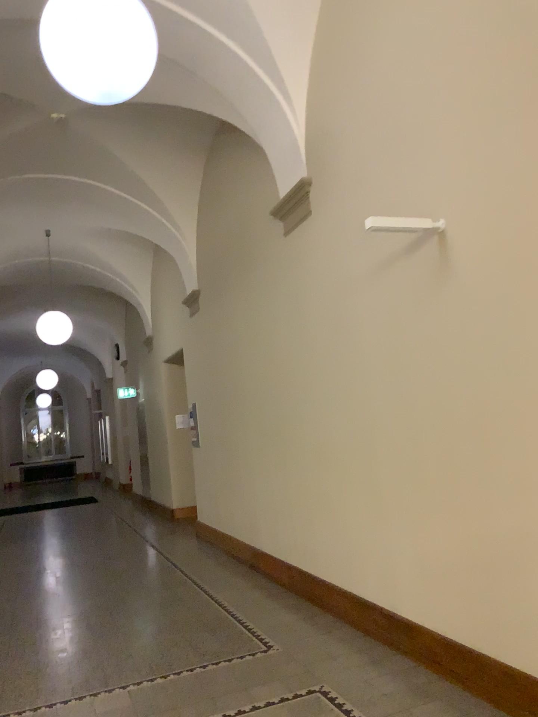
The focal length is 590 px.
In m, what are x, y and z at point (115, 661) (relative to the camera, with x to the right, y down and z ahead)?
(-1.00, 2.03, 3.90)

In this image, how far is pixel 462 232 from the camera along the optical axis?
2965 millimetres

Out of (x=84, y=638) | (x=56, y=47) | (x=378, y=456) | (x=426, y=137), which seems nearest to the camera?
(x=56, y=47)

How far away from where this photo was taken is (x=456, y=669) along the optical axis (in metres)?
3.10

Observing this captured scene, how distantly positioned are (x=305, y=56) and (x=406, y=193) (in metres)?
1.63

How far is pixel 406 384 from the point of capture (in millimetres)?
3480

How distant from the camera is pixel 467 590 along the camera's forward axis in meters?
3.06

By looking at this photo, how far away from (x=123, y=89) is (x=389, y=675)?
128 inches

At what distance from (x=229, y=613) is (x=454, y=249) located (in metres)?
3.23

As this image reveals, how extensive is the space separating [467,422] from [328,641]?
73.2 inches

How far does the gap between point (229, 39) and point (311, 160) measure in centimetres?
106

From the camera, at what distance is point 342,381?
420 centimetres

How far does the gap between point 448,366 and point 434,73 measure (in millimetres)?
1531

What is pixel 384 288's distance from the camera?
3650mm

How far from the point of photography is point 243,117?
4.89 meters

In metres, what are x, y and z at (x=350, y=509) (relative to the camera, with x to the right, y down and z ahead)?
(0.58, 1.12, 4.18)

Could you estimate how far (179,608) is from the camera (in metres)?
4.85

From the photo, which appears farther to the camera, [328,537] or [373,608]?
[328,537]

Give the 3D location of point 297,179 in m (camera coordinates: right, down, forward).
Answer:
(0.23, -1.35, 4.70)

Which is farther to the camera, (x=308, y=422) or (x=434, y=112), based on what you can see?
(x=308, y=422)

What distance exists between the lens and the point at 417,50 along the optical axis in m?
3.21

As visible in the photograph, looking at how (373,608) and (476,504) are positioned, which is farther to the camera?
(373,608)

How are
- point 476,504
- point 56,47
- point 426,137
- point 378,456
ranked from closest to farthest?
1. point 56,47
2. point 476,504
3. point 426,137
4. point 378,456
